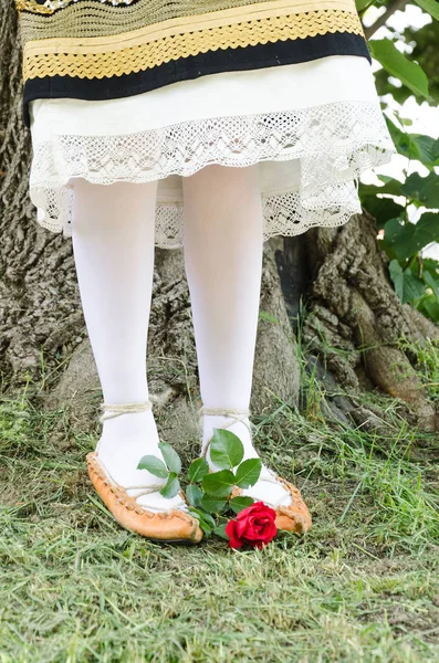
how far away is the surface at [73, 118] from the traditional leather shoe seen at [131, 505]
In centimeters, please. Answer in a sentence.
Answer: In the real scene, the traditional leather shoe seen at [131, 505] and the surface at [73, 118] are separated by 46 cm, point to point.
how far between the surface at [177, 82] and the white skirt seen at [226, 132]
In centimeters, please. Answer in a sentence.
Answer: From the surface at [177, 82] to the white skirt seen at [226, 132] it is 8 cm.
Which of the surface at [168, 277] and the surface at [244, 54] is the camera farther from? Answer in a sentence.
Answer: Comparing how far the surface at [168, 277] and the surface at [244, 54] are from the camera, the farther is the surface at [168, 277].
Estimate depth: the white skirt. In centimeters, please. Answer in a sentence.
Answer: The white skirt lies at roughly 131 cm from the camera.
Please report the distance between the lens and the traditional leather shoe seen at [131, 505]. In centimeters, please. Answer in a sentence.
Answer: The distance from the camera to the traditional leather shoe seen at [131, 505] is 141 cm.
Distance of the surface at [177, 82] from the lens, in centimeters? Answer in a sentence.
Answer: The camera is separated from the surface at [177, 82] by 132 cm.
The surface at [244, 54] is how far from the surface at [168, 277], in centimeters? Answer in a sentence.
Answer: The vector from the surface at [168, 277] to the surface at [244, 54] has a length of 52 cm.
